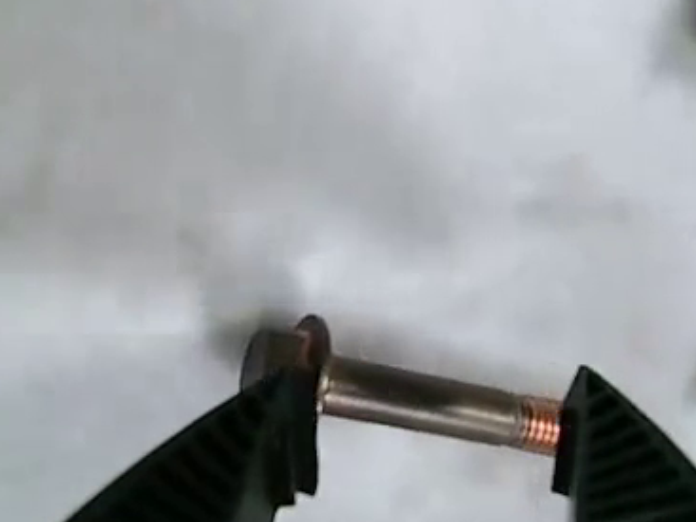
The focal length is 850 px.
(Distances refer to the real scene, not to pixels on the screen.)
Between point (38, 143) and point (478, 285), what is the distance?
7.7 centimetres

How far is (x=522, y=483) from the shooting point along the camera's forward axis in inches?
6.43

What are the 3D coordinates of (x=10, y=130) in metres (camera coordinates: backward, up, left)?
(-0.133, 0.020, 0.052)

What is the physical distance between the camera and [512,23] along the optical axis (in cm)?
14.5

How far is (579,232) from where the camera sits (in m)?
0.155

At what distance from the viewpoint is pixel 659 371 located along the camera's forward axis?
16.3cm

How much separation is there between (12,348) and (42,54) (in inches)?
1.85

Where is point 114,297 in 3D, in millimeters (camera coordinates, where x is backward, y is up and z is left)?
(-141, -6, 38)

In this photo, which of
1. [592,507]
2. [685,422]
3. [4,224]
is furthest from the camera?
[685,422]

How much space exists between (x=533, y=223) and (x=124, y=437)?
81 mm

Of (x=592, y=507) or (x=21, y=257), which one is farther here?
(x=21, y=257)

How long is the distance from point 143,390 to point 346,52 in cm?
6.6

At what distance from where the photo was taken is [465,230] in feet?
0.494

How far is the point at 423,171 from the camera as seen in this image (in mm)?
147

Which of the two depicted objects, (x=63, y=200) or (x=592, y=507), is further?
(x=63, y=200)

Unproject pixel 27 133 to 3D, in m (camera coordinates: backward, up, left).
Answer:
(-0.134, 0.020, 0.050)

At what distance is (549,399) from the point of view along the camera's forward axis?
15.7 centimetres

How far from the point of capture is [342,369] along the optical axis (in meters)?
0.145

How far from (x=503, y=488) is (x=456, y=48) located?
82 mm

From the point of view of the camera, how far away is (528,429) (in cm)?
15.2

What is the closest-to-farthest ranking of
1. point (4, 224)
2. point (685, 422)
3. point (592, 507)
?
point (592, 507), point (4, 224), point (685, 422)

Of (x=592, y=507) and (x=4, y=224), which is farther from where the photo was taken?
(x=4, y=224)
